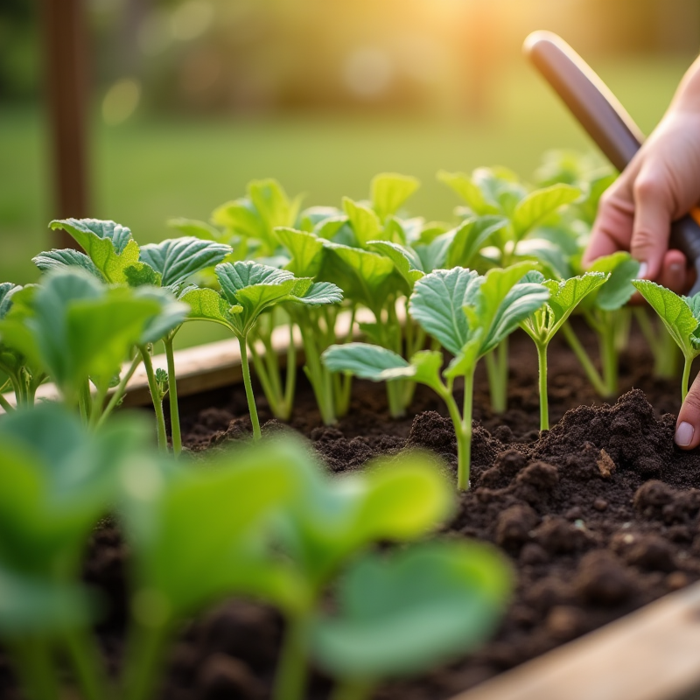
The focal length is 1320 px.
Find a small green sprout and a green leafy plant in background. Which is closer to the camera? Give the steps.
Small green sprout: at (458, 332), depth ≈ 69.2 cm
Green leafy plant in background: at (507, 236), depth ≈ 90.7 cm
Compare the depths: 69.2 < 90.7
Answer: small green sprout
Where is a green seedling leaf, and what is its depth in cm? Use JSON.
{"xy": [411, 609], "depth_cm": 52.5}
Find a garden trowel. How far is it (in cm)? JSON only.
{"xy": [689, 229], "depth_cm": 93.0}
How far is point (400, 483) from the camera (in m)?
0.523
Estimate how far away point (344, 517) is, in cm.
53.0
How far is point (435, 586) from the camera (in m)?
0.526
